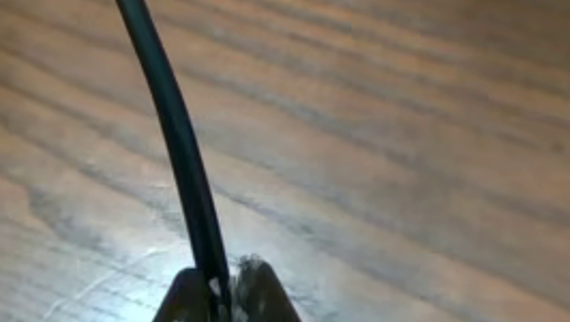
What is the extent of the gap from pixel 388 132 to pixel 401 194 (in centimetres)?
1.7

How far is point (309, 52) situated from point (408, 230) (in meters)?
0.056

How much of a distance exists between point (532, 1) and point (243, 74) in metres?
0.079

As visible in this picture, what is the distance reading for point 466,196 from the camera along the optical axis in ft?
0.638

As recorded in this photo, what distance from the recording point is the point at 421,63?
19.2cm

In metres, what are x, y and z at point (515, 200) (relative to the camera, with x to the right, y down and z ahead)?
(0.060, 0.010, 0.193)

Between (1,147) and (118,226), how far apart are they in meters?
0.047

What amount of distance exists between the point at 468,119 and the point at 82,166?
114 mm

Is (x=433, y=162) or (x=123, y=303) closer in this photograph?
(x=433, y=162)

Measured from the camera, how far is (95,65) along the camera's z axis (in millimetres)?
207

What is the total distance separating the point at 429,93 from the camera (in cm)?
19.2

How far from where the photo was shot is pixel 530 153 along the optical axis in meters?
0.190

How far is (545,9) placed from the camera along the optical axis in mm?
185

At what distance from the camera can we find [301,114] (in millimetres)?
199

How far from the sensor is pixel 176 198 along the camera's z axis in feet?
0.680

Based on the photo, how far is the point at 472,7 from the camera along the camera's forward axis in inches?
7.39

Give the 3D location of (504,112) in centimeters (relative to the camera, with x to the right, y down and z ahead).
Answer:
(5.7, -1.3, 19.0)

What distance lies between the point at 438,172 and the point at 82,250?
10.9cm

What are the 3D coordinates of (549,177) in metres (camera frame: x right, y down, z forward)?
(0.068, 0.004, 0.190)
